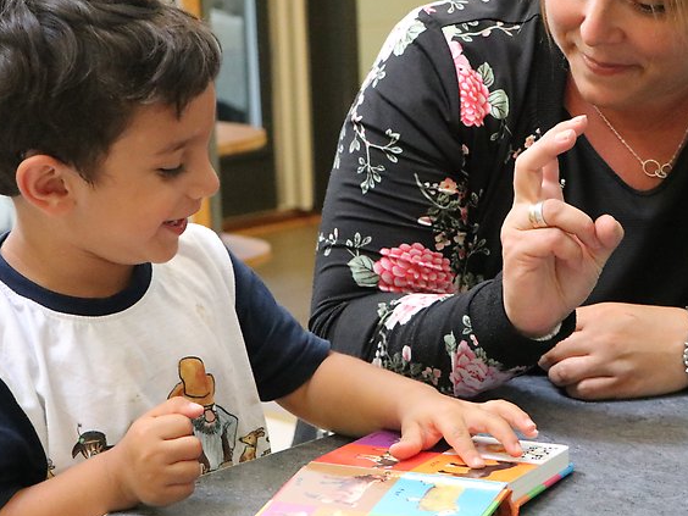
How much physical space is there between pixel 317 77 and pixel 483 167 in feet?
8.93

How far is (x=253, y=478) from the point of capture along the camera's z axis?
1153 millimetres

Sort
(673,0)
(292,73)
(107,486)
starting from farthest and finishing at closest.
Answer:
(292,73)
(673,0)
(107,486)

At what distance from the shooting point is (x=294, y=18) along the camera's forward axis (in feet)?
14.1

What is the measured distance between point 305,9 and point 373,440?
10.3 ft

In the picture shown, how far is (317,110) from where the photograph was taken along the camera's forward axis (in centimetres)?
425

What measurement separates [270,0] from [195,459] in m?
3.37

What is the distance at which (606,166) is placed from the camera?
150cm

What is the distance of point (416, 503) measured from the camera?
106 cm

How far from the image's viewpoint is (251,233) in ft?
13.8

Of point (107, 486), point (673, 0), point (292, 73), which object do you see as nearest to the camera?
point (107, 486)

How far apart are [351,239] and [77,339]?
36 centimetres

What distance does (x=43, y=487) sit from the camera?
1.13 m

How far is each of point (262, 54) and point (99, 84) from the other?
324 centimetres

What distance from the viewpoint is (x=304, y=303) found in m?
2.71

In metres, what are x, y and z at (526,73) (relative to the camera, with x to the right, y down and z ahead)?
(0.20, -0.20, 1.51)

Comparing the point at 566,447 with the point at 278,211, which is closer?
the point at 566,447

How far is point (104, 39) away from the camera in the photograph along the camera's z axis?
116 centimetres

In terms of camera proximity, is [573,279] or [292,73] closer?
[573,279]

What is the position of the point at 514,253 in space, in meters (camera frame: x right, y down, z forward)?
(0.15, 0.00, 1.24)

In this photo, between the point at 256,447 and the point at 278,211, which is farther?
the point at 278,211

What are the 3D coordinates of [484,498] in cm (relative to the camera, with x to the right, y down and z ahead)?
(11, 18, 104)

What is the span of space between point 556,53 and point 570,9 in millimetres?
129
